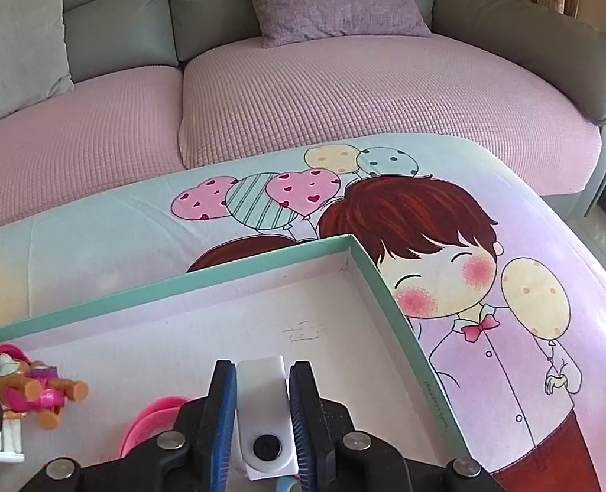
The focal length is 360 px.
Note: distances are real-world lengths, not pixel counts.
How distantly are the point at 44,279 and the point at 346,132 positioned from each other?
1.168ft

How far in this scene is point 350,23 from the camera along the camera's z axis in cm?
67.9

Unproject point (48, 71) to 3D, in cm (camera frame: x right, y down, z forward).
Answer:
(-52.6, -39.5, 57.2)

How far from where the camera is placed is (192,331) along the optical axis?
0.698 ft

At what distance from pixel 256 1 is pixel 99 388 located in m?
0.770

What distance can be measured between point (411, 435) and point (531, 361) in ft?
0.296

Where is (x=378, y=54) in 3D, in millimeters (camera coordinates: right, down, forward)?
(146, -351, 593)

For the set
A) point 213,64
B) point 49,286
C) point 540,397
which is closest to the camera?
point 540,397

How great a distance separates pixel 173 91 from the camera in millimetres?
624

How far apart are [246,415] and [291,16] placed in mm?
748

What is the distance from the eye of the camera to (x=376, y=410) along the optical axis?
0.583ft

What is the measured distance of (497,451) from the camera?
151 mm

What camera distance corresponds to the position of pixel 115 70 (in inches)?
28.00

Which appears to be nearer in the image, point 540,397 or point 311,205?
point 540,397

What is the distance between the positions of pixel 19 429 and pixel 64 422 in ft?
0.104

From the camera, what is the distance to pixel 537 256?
0.241m

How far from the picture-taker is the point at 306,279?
23.8cm

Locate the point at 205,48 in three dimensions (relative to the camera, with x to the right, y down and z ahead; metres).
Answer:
(-0.220, -0.484, 0.766)

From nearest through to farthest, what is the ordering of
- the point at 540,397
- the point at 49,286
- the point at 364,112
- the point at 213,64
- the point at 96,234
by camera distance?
1. the point at 540,397
2. the point at 49,286
3. the point at 96,234
4. the point at 364,112
5. the point at 213,64

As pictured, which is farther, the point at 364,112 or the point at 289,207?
the point at 364,112

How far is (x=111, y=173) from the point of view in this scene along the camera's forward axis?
386mm

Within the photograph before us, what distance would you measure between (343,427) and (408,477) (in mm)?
25
